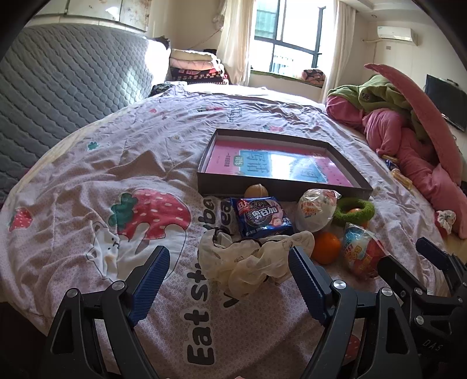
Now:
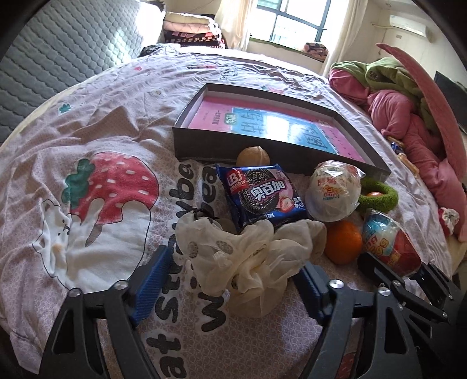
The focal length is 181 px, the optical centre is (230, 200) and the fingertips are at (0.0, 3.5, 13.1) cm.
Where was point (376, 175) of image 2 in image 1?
[359, 194]
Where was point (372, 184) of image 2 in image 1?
[354, 202]
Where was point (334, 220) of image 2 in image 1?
[313, 231]
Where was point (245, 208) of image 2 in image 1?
[247, 223]
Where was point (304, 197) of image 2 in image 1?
[295, 216]
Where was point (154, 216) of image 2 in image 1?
[188, 234]
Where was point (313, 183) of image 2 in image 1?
[299, 207]
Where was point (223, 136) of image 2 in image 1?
[234, 178]
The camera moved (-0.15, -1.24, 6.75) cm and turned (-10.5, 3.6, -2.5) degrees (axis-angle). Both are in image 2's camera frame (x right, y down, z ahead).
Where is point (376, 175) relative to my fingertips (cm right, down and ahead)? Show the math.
Match in image 1: (359, 194)
Lens distortion: too large to triangulate
Depth by eye ≈ 19.0 cm
Right of the camera ≈ 20.5 cm
Down from the camera ≈ -3.4 cm
From the fingertips = (right, down, depth) − fingertips = (20.5, -3.4, 19.0) − (0.0, 3.5, 13.1) = (20.5, -6.9, 5.9) cm
Between the fingers? no
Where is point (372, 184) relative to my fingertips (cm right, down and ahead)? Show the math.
Match in image 1: (354, 202)
Lens distortion: too large to triangulate
Depth by eye ≈ 18.0 cm
Right of the camera ≈ 18.3 cm
Down from the camera ≈ -2.0 cm
From the fingertips = (right, down, depth) − fingertips = (18.3, -2.0, 18.0) − (0.0, 3.5, 13.1) = (18.3, -5.5, 4.9) cm
Between the fingers? no
